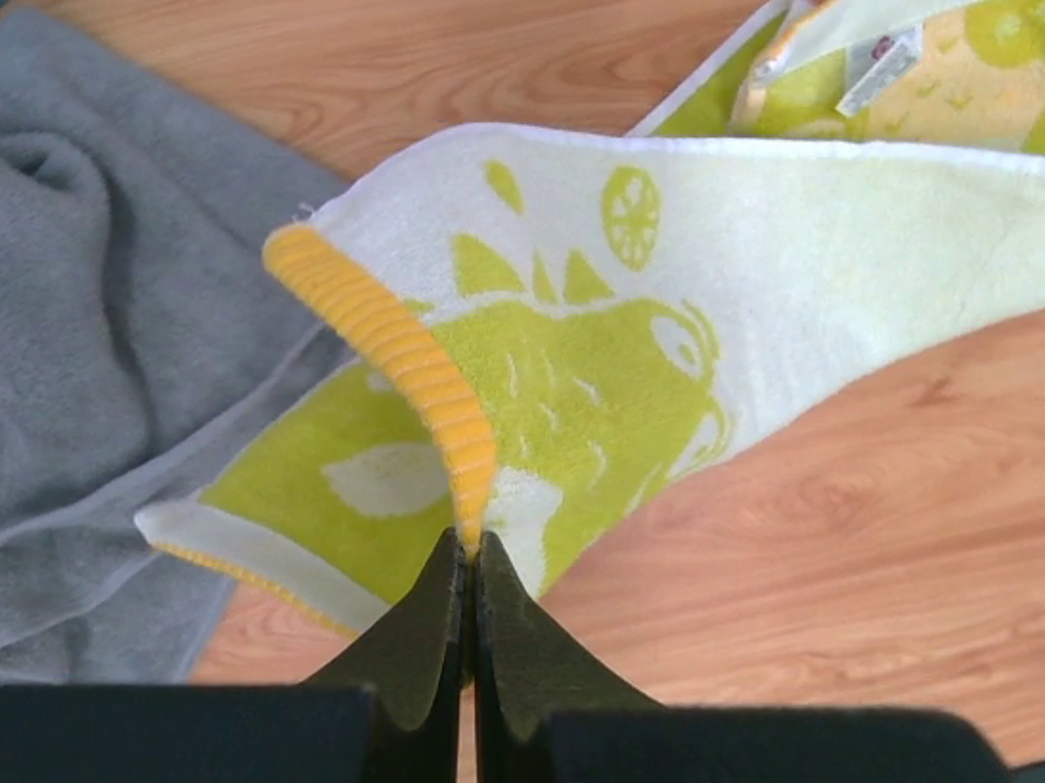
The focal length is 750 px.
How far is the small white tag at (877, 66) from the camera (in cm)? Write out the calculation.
True size ≈ 2.0 cm
Opposite edges: (858, 44), (891, 83)
Size in pixels = √((891 - 858)² + (83 - 44)²) = 51 px
Distance from the camera = focal length × true size / size in pixels = 750 × 2.0 / 51 = 29.4 cm
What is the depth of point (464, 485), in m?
0.137
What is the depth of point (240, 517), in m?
0.162
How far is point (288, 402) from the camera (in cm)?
30.2
